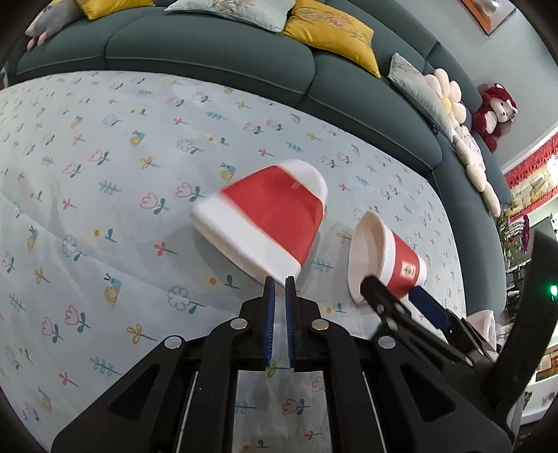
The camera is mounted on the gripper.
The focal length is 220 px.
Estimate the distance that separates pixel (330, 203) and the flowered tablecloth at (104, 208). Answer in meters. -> 0.211 m
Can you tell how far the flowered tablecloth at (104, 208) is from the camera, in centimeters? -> 12.5 cm
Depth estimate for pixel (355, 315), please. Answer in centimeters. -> 17.7 cm
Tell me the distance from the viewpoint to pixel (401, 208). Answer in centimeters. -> 27.8 cm
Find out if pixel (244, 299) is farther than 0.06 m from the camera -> yes
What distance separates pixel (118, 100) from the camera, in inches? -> 6.4 in
